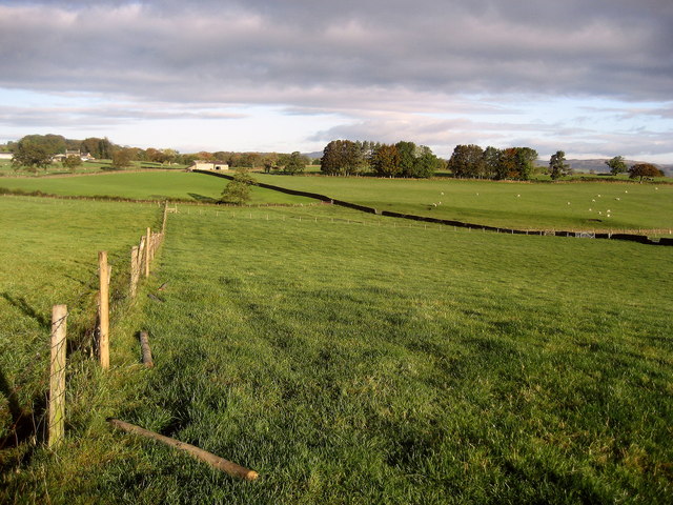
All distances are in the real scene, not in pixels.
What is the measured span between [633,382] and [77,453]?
8301 mm

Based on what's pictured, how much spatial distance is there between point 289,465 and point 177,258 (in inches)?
837

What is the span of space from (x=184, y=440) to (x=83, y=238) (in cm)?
3323

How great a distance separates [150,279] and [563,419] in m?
14.9

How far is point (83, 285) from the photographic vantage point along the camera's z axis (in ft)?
55.1

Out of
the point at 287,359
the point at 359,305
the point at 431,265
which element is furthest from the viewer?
the point at 431,265

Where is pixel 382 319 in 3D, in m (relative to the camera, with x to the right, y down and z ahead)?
(1.17, 1.70, 11.90)

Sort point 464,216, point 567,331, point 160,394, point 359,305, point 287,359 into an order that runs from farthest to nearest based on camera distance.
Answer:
point 464,216 → point 359,305 → point 567,331 → point 287,359 → point 160,394

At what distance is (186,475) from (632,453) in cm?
526

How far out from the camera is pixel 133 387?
24.6 feet

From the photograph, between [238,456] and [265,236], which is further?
[265,236]

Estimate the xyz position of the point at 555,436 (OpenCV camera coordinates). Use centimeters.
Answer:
(284, 237, 604)

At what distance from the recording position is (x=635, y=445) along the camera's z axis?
575 centimetres

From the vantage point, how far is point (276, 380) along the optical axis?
771cm

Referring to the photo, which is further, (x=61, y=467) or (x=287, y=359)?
(x=287, y=359)

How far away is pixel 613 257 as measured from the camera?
4150cm

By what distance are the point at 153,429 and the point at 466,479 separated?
13.3ft

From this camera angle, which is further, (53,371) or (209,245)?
(209,245)

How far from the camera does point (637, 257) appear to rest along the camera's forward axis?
42031 mm

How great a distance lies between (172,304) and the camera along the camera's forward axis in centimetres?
1328

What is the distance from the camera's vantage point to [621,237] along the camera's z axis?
5597 centimetres

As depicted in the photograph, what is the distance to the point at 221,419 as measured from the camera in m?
6.38

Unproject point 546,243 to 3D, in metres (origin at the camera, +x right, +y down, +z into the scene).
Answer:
(22.44, -0.96, 49.94)
